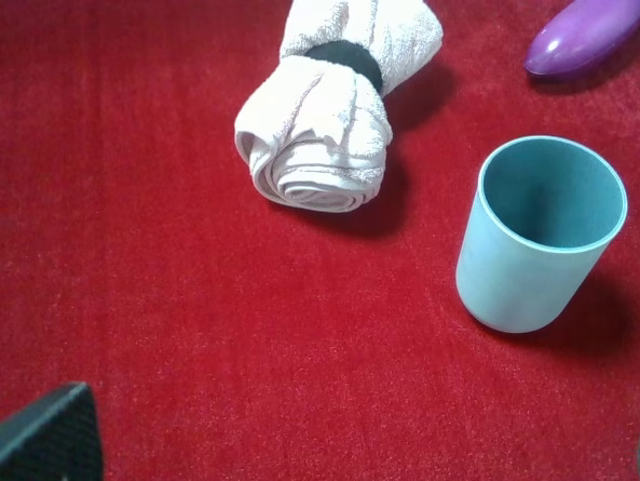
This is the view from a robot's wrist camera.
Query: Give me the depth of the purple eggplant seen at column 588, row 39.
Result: Depth: 47.8 cm.
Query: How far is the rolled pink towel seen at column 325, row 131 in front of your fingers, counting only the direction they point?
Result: 25.2 cm more.
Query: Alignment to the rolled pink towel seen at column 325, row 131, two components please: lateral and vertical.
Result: 1.6 cm left and 0.3 cm up to line up with the rolled pink towel seen at column 325, row 131.
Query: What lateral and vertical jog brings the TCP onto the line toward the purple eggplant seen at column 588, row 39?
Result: The move is 17.1 cm right and 3.7 cm up.
